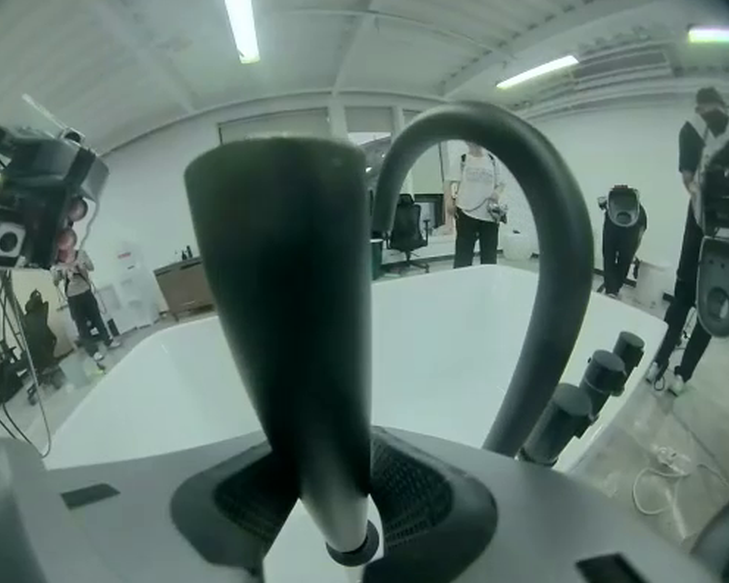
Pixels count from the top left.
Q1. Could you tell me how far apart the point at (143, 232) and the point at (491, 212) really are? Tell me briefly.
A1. ~13.7 ft

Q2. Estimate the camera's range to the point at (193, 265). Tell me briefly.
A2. Somewhere near 7.5 ft.

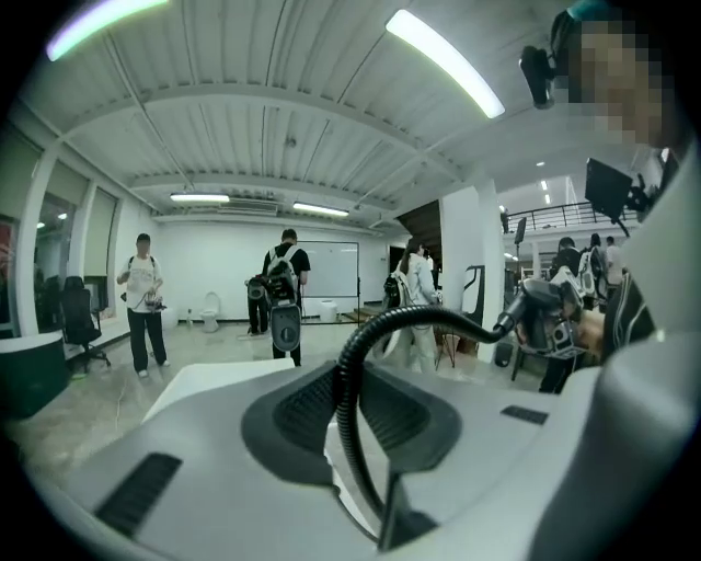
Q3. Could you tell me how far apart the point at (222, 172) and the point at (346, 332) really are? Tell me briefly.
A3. ~12.1 ft

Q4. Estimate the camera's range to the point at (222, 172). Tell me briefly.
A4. Somewhere near 6.7 ft.

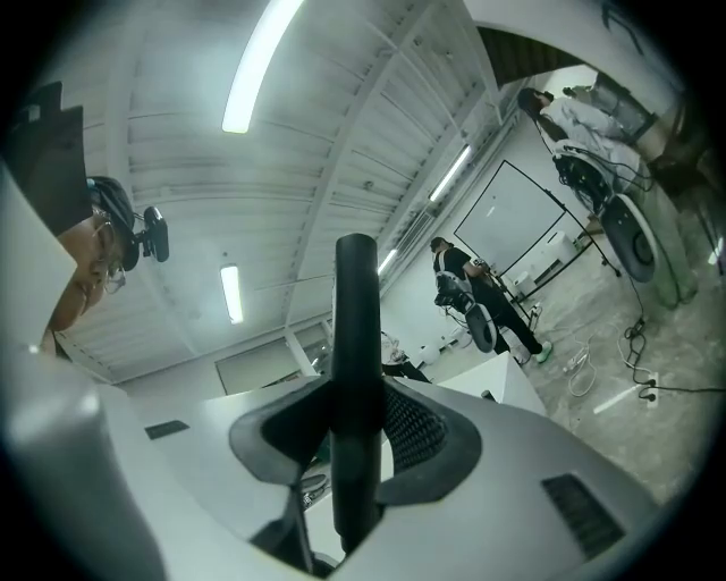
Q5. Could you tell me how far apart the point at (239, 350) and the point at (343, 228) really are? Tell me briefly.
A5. ~9.9 ft

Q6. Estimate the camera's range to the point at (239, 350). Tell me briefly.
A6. Somewhere near 9.5 ft.

